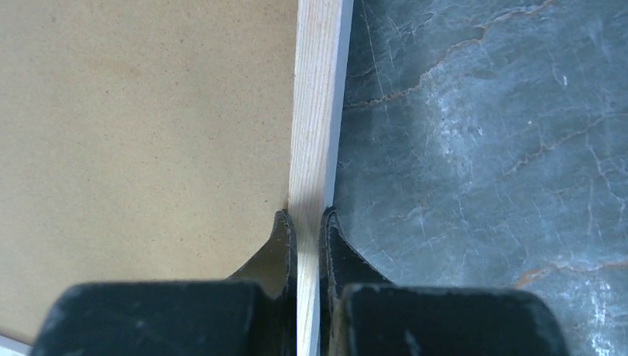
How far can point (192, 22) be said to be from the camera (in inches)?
5.93

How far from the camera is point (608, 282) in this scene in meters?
0.162

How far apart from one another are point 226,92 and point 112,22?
64 millimetres

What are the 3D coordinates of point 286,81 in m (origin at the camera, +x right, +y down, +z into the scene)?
(-0.012, -0.043, 0.150)

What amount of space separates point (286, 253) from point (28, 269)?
0.824ft

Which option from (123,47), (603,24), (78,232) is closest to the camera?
(603,24)

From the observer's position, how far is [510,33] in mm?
134

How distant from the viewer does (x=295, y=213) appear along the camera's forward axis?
14.0cm

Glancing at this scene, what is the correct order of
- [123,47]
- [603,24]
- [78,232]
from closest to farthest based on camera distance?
[603,24]
[123,47]
[78,232]

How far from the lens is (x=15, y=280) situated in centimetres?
25.0

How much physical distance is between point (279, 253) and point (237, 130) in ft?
0.285

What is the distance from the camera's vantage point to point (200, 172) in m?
0.179

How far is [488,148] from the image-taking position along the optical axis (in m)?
0.151

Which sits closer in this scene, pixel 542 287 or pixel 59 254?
pixel 542 287

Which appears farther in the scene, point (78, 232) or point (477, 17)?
point (78, 232)

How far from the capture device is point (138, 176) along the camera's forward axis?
7.47 inches

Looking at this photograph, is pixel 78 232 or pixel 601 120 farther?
pixel 78 232

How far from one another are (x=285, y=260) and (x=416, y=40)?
10.8 centimetres

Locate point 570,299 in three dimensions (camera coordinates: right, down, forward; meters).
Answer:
(0.131, 0.062, 0.169)

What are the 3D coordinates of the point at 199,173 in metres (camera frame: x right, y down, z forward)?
(-0.061, -0.002, 0.180)

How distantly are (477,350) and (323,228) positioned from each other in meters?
0.091

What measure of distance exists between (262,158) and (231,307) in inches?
5.45

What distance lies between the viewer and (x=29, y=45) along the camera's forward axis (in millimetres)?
173
